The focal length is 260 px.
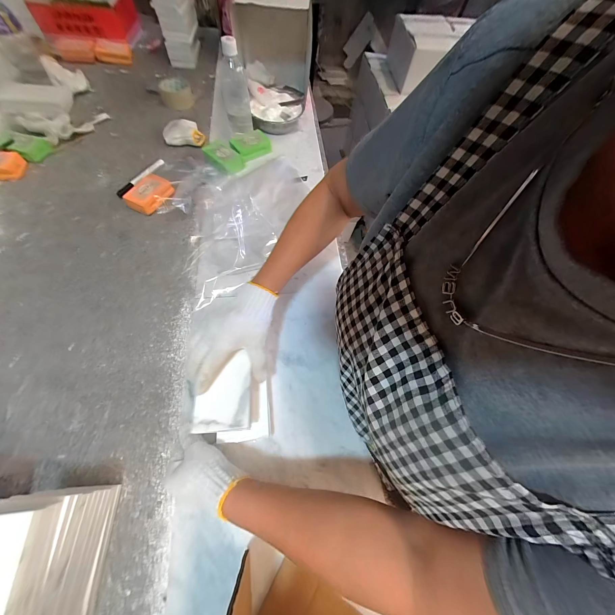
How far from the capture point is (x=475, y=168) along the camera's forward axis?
0.170 meters

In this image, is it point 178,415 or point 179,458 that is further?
point 178,415

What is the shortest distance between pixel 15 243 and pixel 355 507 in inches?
32.05

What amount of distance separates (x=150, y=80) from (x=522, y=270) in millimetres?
1189

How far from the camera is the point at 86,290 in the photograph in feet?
1.726

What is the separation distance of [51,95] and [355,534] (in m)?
1.212

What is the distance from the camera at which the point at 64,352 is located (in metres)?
0.462

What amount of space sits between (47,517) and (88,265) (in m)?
0.457

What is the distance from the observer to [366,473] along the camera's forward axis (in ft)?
1.341

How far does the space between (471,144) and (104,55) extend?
4.272 feet

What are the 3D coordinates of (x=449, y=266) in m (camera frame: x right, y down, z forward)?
(0.097, -0.028, 0.178)

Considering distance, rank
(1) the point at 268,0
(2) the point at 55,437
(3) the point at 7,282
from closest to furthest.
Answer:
(2) the point at 55,437 < (3) the point at 7,282 < (1) the point at 268,0

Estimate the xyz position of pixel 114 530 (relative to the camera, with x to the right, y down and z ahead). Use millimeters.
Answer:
(-268, 311, 363)

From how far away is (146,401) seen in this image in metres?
0.439

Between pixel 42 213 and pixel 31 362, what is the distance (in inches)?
14.86

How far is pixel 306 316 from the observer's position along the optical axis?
52.0 cm

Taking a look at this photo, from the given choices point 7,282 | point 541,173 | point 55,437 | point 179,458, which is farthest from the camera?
point 7,282

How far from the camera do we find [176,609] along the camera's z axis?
0.331 metres

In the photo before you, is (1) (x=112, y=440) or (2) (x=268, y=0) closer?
(1) (x=112, y=440)

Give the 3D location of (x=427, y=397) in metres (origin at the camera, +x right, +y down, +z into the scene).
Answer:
(0.083, 0.062, 0.181)

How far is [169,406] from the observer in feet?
1.432

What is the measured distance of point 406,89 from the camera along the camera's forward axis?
4.014ft

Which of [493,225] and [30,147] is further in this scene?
[30,147]
